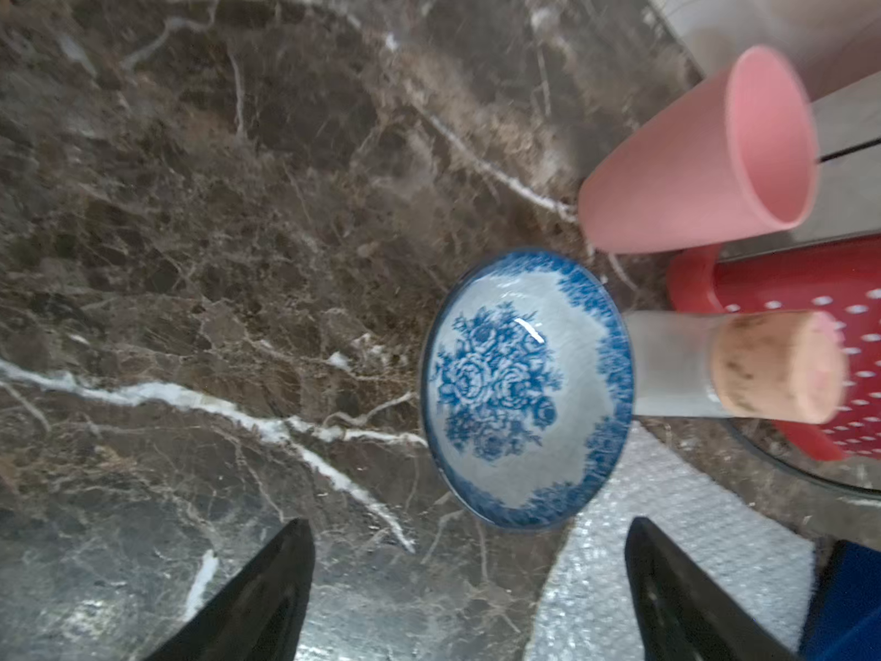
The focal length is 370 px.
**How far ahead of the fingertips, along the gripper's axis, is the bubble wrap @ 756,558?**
Roughly 14.3 cm.

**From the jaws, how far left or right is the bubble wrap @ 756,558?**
25.5 cm right.

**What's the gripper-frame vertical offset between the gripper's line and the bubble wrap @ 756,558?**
22.7 cm down.

